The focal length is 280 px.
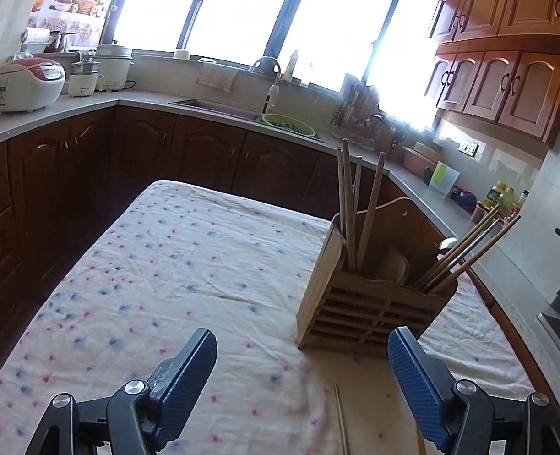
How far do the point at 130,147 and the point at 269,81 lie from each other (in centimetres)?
91.0

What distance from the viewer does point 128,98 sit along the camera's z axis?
3.996 ft

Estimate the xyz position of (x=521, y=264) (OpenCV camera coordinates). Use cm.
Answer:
(83.5, 10.4, 71.0)

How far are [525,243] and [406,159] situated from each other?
104.4cm

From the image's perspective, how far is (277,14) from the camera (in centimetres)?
155.9

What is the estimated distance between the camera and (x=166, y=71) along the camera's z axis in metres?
1.58

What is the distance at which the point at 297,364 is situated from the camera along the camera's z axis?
274mm

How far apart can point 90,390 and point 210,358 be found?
18.0cm

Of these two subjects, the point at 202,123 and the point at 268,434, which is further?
the point at 202,123

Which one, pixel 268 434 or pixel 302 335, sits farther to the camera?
pixel 302 335

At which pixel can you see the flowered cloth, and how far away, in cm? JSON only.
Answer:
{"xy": [176, 277], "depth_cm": 33.9}

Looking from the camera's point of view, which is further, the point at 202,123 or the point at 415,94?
the point at 415,94

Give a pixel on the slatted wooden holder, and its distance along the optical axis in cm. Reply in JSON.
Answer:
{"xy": [373, 309], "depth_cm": 27.1}

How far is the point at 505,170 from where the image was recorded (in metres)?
1.10

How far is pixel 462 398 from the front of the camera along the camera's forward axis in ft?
0.19

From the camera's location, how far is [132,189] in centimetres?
137.5

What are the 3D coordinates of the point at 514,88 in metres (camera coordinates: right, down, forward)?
(0.975, -0.639, 0.787)

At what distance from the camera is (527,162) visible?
3.121 feet

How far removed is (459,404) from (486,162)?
169.3 centimetres
